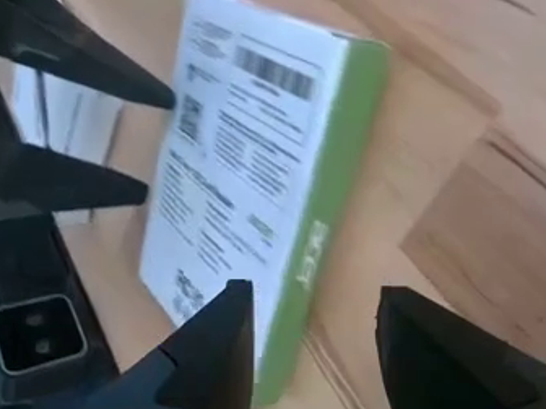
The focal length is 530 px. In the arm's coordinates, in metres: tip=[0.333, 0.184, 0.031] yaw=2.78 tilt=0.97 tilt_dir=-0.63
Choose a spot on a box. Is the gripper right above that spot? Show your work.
Box: at (281, 77)
Spot straight below the gripper: (434, 274)
Gap right in the picture ~ -0.040 m
Gap up in the picture ~ 0.050 m
Picture right, in the arm's axes = (cos(yaw), sin(yaw)) = (cos(2.78), sin(2.78)) = (-0.935, 0.354)
Picture up, in the arm's axes = (-sin(yaw), cos(yaw)) = (-0.354, -0.935)
Move = gap right * picture right + gap up * picture up = -0.040 * (-0.935, 0.354) + 0.050 * (-0.354, -0.935) = (0.020, -0.061) m
Goal = tip + move = (0.333, 0.184) + (0.020, -0.061) = (0.353, 0.123) m
Distance to move = sqrt(0.020**2 + (-0.061)**2) = 0.064 m
Lined up (within 0.02 m)? 0.064 >= 0.02, so no
